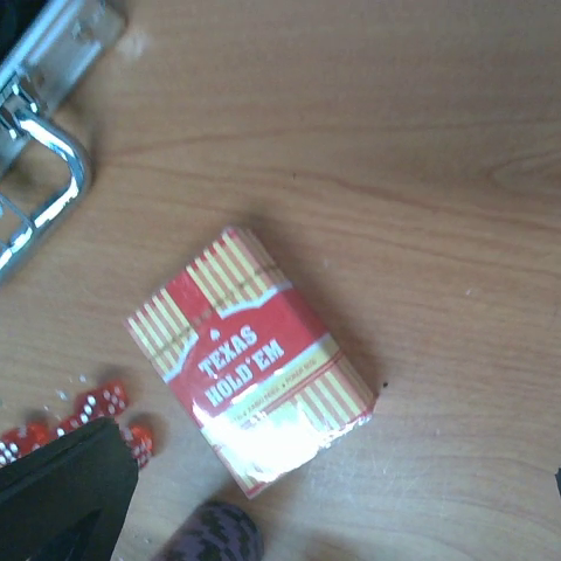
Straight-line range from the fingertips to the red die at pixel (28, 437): 20.1 centimetres.
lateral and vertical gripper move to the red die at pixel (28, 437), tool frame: 15.3 centimetres left, then 9.2 centimetres down.
